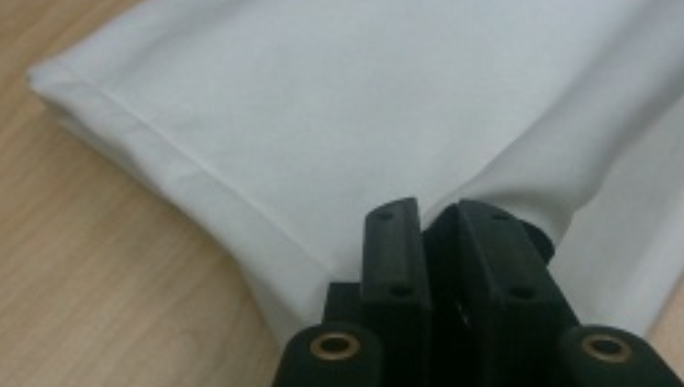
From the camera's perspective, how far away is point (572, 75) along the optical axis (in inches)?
7.04

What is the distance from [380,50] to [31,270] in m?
0.119

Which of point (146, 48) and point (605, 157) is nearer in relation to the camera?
point (605, 157)

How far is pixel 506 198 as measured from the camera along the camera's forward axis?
0.421ft

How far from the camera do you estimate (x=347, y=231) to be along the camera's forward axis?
6.23 inches

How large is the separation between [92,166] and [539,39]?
0.145m

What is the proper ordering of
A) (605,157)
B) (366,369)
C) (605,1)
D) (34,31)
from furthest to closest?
(34,31) → (605,1) → (605,157) → (366,369)

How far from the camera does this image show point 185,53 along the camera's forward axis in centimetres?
19.5

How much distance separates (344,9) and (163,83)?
0.206 feet

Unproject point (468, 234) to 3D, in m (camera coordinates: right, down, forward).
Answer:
(0.020, 0.006, 0.093)

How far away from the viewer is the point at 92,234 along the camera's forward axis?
0.565 feet

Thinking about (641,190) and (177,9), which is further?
(177,9)

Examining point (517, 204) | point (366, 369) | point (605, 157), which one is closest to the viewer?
point (366, 369)

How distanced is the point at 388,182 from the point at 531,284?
0.297 feet

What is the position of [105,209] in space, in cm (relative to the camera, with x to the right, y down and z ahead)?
(-6.8, 0.5, 17.7)

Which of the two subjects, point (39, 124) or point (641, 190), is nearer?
point (641, 190)

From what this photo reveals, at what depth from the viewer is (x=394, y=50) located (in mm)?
188

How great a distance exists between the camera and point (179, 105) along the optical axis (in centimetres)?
18.5

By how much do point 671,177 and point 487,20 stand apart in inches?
2.95

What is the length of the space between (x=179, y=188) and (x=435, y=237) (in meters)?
0.083

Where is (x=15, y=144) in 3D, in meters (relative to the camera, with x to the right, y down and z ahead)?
(-0.102, -0.015, 0.193)

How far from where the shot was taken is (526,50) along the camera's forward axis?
185mm

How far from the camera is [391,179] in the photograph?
166mm
